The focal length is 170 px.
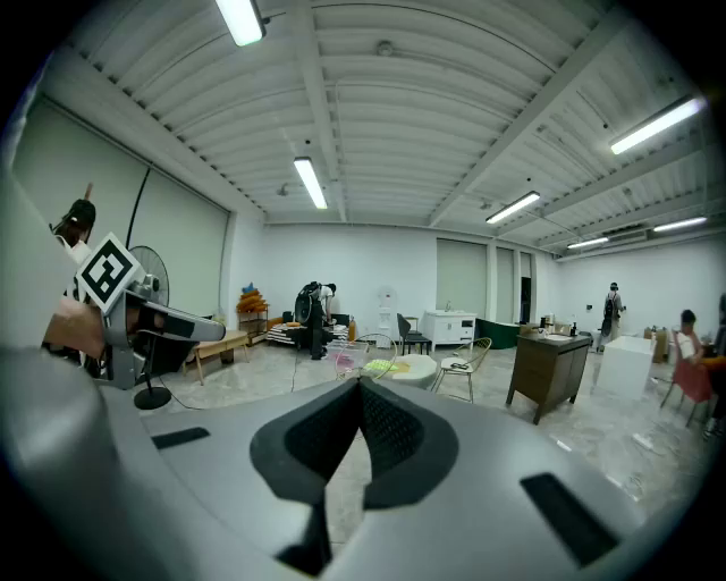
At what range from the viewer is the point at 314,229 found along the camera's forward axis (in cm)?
360.5

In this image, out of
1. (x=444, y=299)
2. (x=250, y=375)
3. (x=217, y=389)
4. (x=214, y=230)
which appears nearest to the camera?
(x=217, y=389)

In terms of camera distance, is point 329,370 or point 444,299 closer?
point 329,370

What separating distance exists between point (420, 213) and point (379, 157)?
181.8 centimetres

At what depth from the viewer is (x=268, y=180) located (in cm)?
225.6

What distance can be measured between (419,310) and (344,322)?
1646mm

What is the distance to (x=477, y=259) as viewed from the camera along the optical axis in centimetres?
382.0

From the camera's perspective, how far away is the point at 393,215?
345.1 cm

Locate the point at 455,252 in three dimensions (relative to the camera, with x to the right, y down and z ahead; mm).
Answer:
(2296, -1082, 3793)

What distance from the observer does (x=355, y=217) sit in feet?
11.314

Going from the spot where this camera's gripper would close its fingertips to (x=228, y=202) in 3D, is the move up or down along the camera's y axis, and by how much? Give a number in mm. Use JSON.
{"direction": "up", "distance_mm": 1645}

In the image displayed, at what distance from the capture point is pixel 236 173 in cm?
191.9

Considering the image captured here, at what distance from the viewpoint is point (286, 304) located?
3587 mm

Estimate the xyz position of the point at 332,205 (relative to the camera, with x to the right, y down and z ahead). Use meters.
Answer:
(-0.579, -1.855, 3.221)

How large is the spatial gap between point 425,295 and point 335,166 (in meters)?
2.994

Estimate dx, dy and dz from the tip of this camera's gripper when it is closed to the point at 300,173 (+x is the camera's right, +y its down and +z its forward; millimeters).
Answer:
(-703, -1489, 1559)

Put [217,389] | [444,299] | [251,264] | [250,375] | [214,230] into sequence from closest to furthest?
[217,389] < [250,375] < [214,230] < [251,264] < [444,299]

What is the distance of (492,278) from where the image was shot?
12.157ft

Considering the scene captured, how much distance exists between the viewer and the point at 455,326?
3203 mm

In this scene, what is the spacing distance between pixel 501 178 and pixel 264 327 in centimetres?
514.3

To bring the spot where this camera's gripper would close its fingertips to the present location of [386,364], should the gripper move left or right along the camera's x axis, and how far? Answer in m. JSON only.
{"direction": "right", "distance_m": 0.308}

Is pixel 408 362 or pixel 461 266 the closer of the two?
pixel 408 362

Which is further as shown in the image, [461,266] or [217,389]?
[461,266]

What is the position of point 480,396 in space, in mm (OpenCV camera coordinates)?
(1320, 1107, 1510)

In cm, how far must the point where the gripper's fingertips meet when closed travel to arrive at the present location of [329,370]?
237.8

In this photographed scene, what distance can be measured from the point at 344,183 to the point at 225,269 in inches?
100.26

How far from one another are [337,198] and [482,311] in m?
4.210
